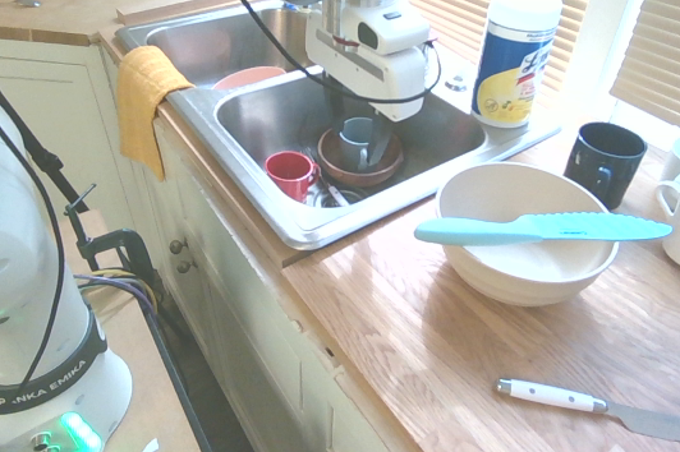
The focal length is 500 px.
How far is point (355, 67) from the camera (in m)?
0.588
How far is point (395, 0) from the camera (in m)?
0.539
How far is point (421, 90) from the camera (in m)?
0.547
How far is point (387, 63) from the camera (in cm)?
52.0
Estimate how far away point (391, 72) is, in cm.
52.1
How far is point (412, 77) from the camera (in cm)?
53.3
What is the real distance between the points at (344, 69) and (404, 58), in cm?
10.4
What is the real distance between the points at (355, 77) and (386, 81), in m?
0.061
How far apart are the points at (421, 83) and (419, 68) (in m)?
0.018
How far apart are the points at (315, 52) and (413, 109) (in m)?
0.176
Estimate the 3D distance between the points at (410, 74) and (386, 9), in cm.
7.4
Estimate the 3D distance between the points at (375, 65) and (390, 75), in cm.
3.9
